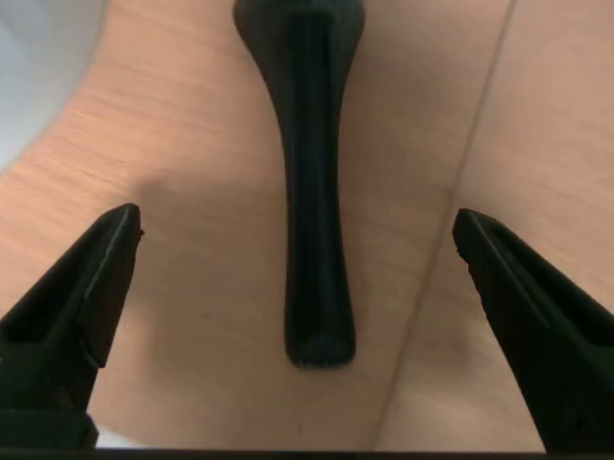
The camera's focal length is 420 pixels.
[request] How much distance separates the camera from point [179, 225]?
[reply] 6.0 inches
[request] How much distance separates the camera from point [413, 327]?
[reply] 6.0 inches
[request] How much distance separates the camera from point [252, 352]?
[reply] 5.7 inches
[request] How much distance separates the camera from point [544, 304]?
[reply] 3.6 inches
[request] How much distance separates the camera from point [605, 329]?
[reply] 3.4 inches
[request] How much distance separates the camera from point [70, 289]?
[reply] 3.3 inches
